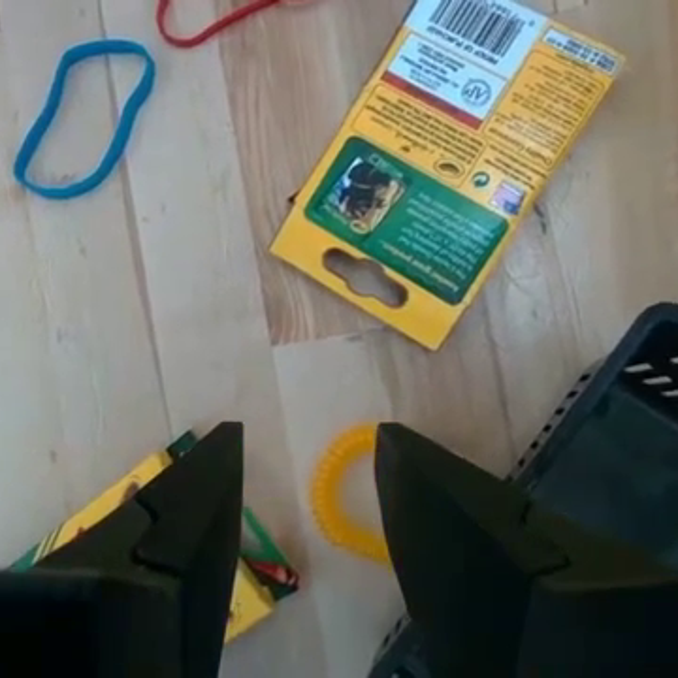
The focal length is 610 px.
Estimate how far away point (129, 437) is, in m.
0.238
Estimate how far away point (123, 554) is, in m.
0.060
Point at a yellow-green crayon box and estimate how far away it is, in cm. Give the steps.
Pixel: (488, 85)
Opposite edges: (358, 100), (531, 206)
Size in pixels = sqrt((531 - 358)^2 + (206 - 100)^2) = 203 px
Actual size: about 7.0 cm
Distance from the camera = focal length * actual size / size in pixels = 610 * 7.0 / 203 = 21.0 cm
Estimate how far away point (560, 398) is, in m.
0.213
